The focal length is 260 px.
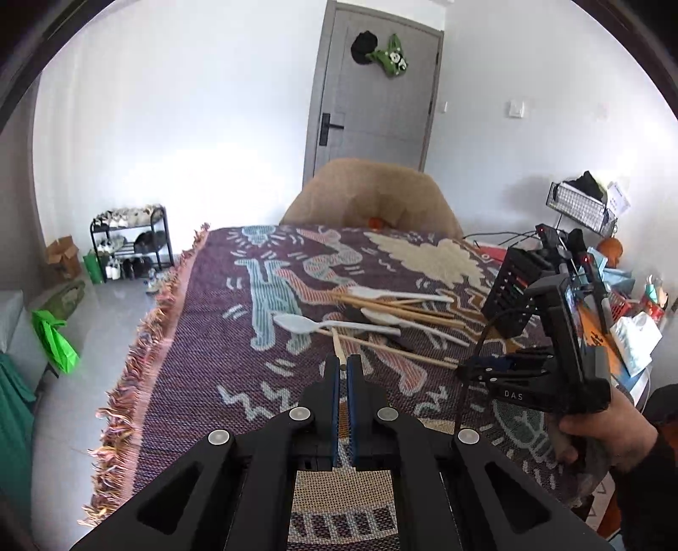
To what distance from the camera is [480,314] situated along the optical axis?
388 mm

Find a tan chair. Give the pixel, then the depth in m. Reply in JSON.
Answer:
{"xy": [369, 195], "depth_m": 0.788}

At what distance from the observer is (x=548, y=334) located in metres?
0.161

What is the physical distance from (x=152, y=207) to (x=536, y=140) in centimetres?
219.7

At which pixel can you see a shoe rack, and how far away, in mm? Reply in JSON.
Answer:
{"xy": [131, 241], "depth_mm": 1471}

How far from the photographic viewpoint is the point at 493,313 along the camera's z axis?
366 mm

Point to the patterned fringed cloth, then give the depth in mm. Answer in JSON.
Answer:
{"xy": [204, 339], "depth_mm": 272}

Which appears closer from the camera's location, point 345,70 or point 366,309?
point 366,309

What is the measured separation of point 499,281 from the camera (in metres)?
0.354

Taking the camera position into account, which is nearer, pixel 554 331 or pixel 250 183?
pixel 554 331

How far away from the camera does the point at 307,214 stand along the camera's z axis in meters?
0.745

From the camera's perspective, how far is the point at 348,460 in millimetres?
185

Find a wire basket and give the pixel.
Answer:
(581, 207)

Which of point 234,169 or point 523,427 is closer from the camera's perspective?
point 523,427

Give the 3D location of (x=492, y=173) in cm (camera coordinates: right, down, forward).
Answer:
(78.3, -62.4, 107.9)

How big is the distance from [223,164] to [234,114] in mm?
348

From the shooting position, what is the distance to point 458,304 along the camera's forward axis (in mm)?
403

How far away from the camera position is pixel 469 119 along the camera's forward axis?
1149 mm

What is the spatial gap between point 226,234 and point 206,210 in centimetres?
135.9

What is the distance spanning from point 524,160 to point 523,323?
39.64 inches

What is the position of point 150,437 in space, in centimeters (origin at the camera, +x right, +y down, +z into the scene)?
(-17.0, 12.7, 16.0)
